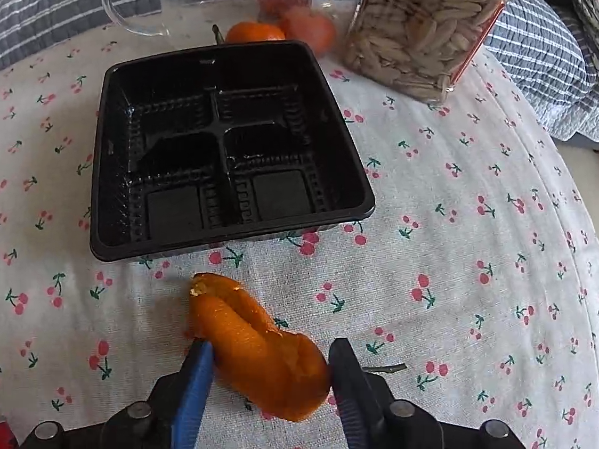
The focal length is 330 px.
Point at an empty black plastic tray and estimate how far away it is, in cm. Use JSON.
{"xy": [225, 150], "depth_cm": 13.3}
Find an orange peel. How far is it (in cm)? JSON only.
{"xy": [257, 348], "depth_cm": 11.7}
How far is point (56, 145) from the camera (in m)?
0.162
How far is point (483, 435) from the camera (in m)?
0.063
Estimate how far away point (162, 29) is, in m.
0.165
